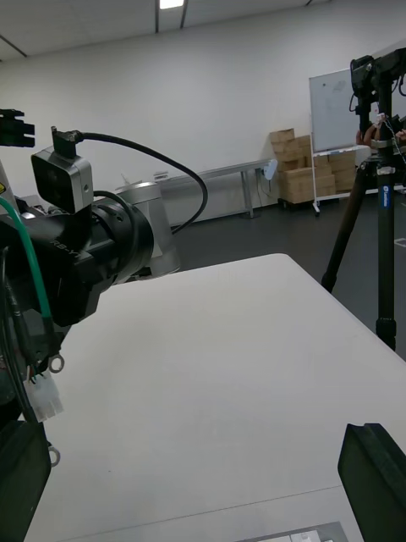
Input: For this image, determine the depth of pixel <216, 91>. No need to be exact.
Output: Looks like 187 in.
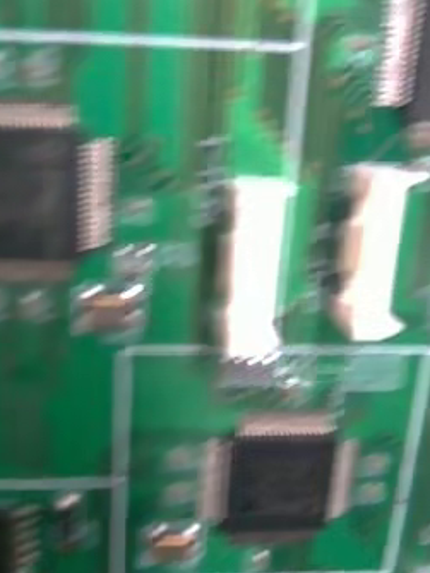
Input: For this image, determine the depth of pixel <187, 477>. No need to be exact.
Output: Looks like 2 in.
